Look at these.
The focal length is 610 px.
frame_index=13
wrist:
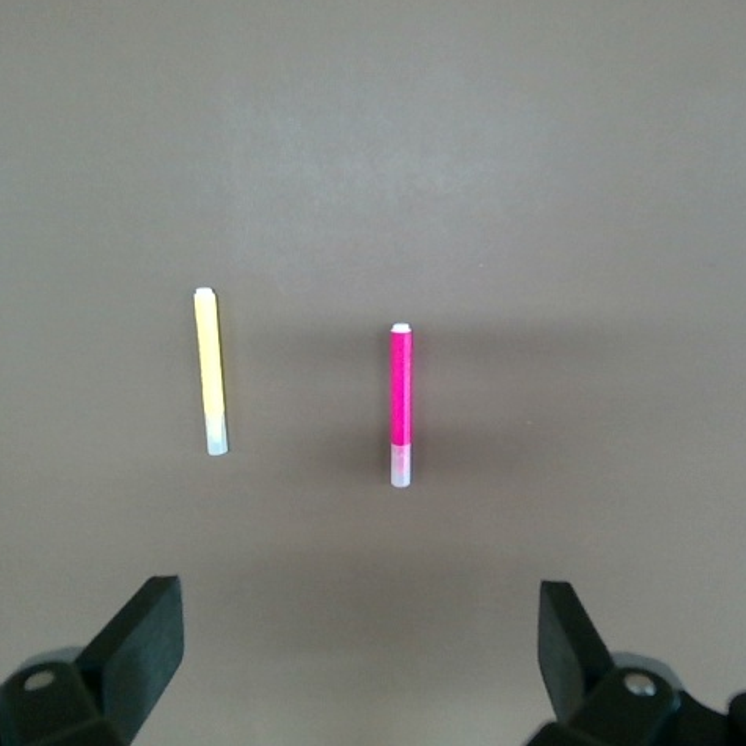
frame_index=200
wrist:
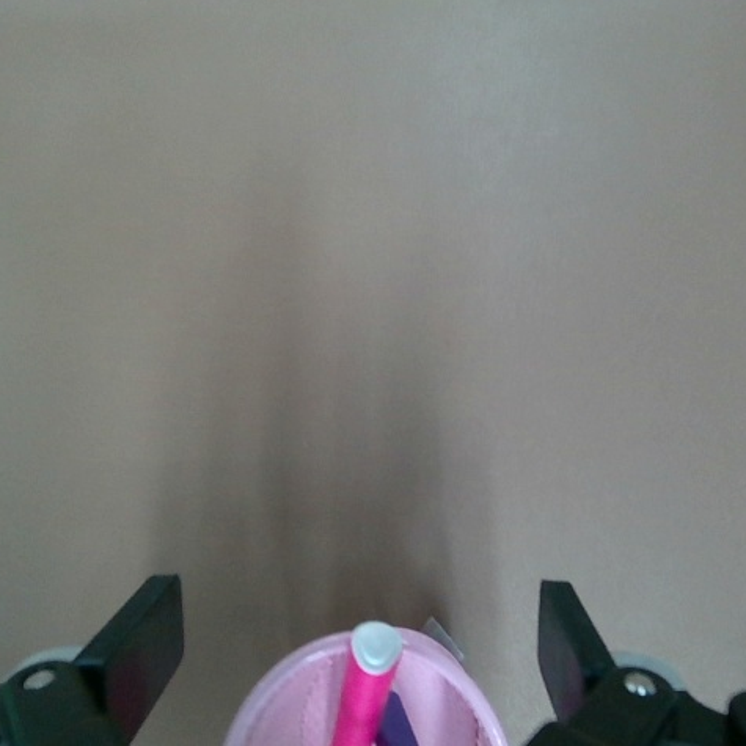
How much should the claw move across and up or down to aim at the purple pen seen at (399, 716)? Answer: right 0.009 meters and down 0.054 meters
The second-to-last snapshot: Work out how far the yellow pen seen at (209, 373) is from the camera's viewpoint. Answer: 0.478 meters
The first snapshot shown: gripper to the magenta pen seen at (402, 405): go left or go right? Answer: right
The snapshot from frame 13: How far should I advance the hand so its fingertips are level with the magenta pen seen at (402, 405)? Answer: 0.318 meters
